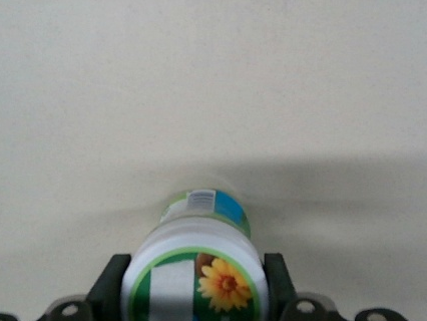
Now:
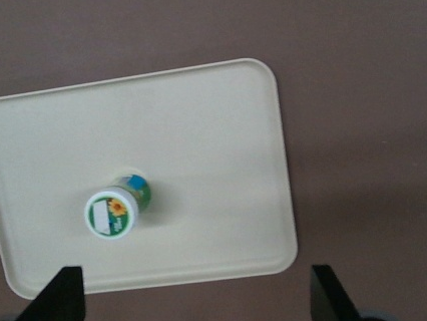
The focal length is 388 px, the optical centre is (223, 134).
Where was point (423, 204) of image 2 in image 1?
out of view
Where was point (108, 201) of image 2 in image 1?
[201, 264]
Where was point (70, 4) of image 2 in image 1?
out of view
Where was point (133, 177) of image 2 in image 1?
[218, 194]
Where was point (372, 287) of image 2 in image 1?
out of view
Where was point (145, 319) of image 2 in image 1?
out of view
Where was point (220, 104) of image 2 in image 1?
out of view
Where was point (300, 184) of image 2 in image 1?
out of view
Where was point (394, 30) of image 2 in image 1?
out of view
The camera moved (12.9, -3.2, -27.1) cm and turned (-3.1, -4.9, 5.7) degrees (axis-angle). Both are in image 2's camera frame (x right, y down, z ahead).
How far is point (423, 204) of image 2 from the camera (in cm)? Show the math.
Match in image 1: out of view, so can't triangulate
Estimated depth ~ 47.2 cm
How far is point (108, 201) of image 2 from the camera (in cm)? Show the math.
Match in image 1: (201, 264)
Lens distortion: small
Without the rotation = (201, 264) rotated by (3.1, 4.9, -5.7) degrees = (246, 241)
Disparity in x = 246 - 108 = 138 px
Pixels from centre = 246 - 223 = 23 px
Depth = (focal length * move right - pixels from centre * move ahead) / disparity = (388 * 12.9 - 23 * (-27.1)) / 138 = (5005.2 - (-623.3)) / 138 = 5628.5 / 138 = 40.8 cm
